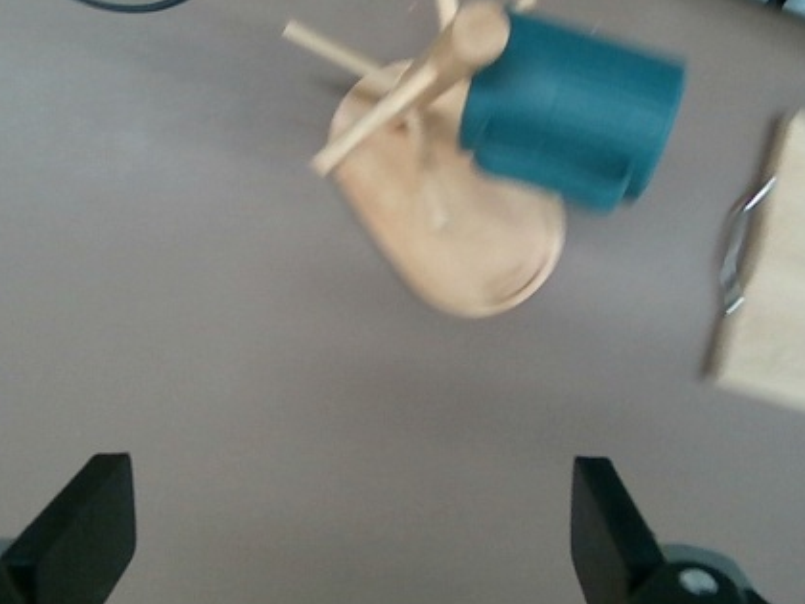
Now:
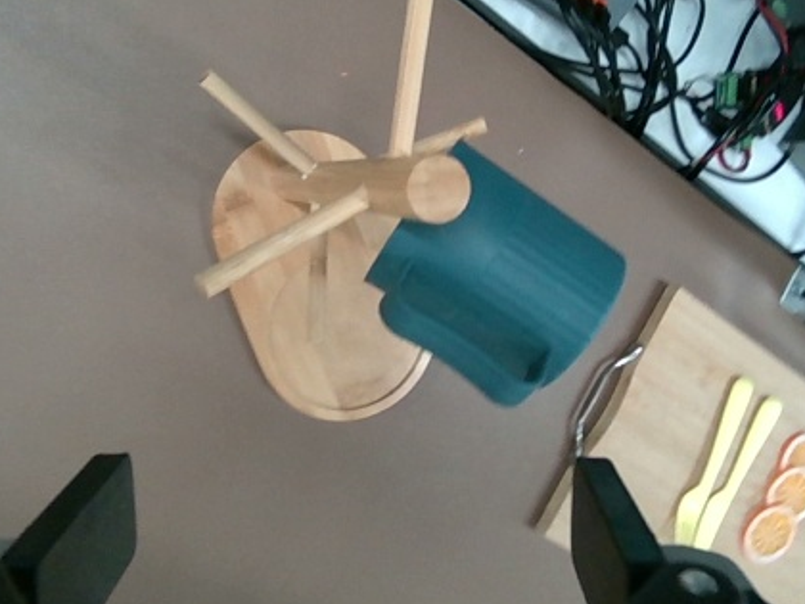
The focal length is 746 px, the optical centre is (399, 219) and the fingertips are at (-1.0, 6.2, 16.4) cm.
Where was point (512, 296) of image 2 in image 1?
[583, 123]
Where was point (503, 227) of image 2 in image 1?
[559, 66]
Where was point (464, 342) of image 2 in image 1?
[553, 174]
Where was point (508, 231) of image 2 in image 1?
[565, 68]
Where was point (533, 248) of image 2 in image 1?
[591, 76]
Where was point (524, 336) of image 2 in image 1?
[603, 155]
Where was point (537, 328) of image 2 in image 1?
[612, 145]
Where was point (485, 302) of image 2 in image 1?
[562, 134]
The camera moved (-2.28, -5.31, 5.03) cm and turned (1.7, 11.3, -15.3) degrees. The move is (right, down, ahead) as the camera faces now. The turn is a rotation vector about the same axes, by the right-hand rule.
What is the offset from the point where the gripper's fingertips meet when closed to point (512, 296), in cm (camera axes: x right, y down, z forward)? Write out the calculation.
In image 1: (583, 123)
Lens distortion: small
With the camera's turn undone = (583, 123) rotated by (-1.7, -11.3, 15.3) degrees = (449, 179)
Shift in y = 179 - 296 = -117 px
Pixels from centre = 179 - 219 = -40 px
Depth = (focal length · move down - pixels from centre · move ahead) / shift = (746 · (-5.31) - (-40) · 5.03) / (-117) = (-3961.26 - (-201.2)) / (-117) = -3760.06 / (-117) = 32.1 cm
Right of the camera = (x - centre x) · depth / focal length = (512 - 399) · 32.1 / 746 = 4.9 cm
Down from the camera = (y - centre y) · depth / focal length = (296 - 219) · 32.1 / 746 = 3.3 cm
From the fingertips = (right, down, depth) - fingertips = (4.9, 3.3, 32.1) - (-1.0, 6.2, 16.4) = (5.9, -2.9, 15.7) cm
Between the fingers? no
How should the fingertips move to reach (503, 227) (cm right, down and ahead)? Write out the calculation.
In image 1: (559, 66)
Lens distortion: small
With the camera's turn undone = (559, 66) rotated by (-1.7, -11.3, 15.3) degrees = (441, 119)
Shift in y = 119 - 227 = -108 px
Pixels from centre = 119 - 219 = -100 px
Depth = (focal length · move down - pixels from centre · move ahead) / shift = (746 · (-5.31) - (-100) · 5.03) / (-108) = (-3961.26 - (-503)) / (-108) = -3458.26 / (-108) = 32.0 cm
Right of the camera = (x - centre x) · depth / focal length = (503 - 399) · 32.0 / 746 = 4.5 cm
Down from the camera = (y - centre y) · depth / focal length = (227 - 219) · 32.0 / 746 = 0.3 cm
From the fingertips = (right, down, depth) - fingertips = (4.5, 0.3, 32.0) - (-1.0, 6.2, 16.4) = (5.5, -5.9, 15.6) cm
Between the fingers? no
